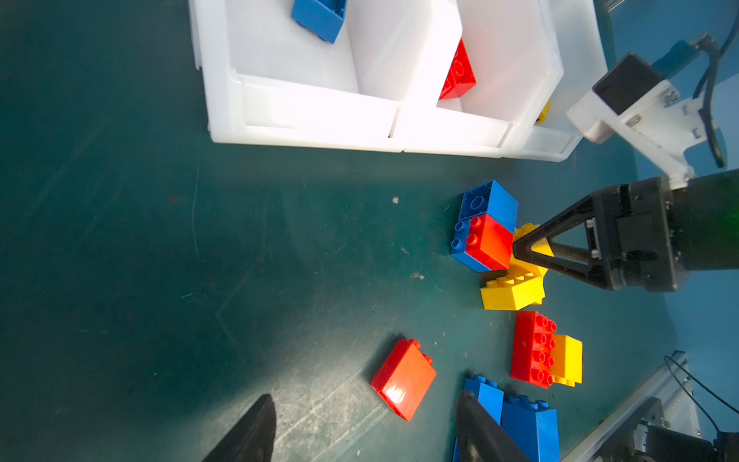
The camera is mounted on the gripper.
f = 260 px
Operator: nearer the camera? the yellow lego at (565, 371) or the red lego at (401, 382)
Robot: The red lego.
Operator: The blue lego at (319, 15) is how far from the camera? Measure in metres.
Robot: 0.176 m.
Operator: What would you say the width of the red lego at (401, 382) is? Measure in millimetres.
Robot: 36 mm.
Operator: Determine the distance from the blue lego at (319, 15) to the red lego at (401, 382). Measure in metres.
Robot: 0.240 m.
